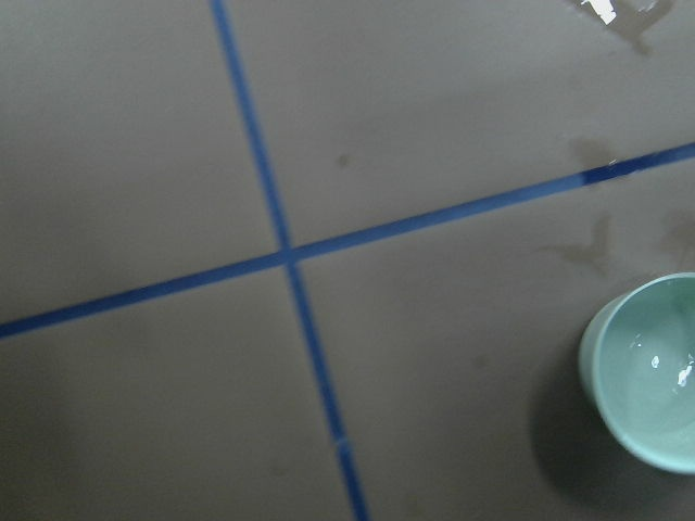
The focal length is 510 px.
- So how far away from us is pixel (586, 183) in this picture?
- 0.351 meters
- Looking at this photo, what's the depth of pixel (117, 437)?
- 0.343 meters
- Please tell me the depth of pixel (405, 352) as seen from the camera.
- 0.346 meters
- From where this photo was taken, how far away is pixel (11, 402)?
- 0.344 meters
- So how far is pixel (23, 73) from pixel (11, 402)?
- 0.229 meters
- what is distance of pixel (211, 502) to the camera
- 0.342 meters
